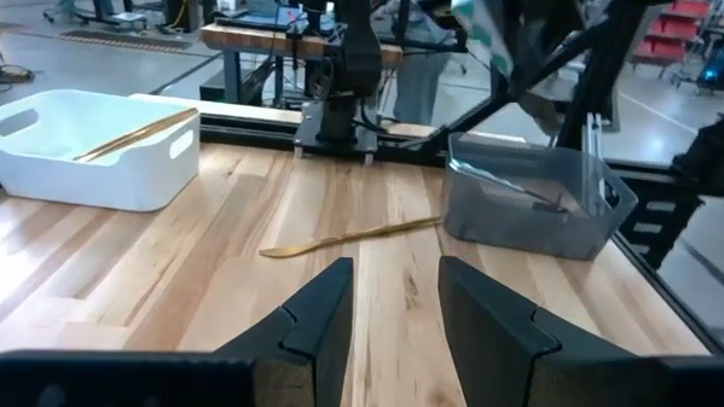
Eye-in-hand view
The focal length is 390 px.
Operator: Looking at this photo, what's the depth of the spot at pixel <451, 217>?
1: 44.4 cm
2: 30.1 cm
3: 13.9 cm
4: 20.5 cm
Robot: 1
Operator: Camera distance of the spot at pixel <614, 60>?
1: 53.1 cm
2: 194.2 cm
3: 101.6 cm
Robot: 1
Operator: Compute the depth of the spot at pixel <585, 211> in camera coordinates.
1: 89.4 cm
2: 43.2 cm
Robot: 2
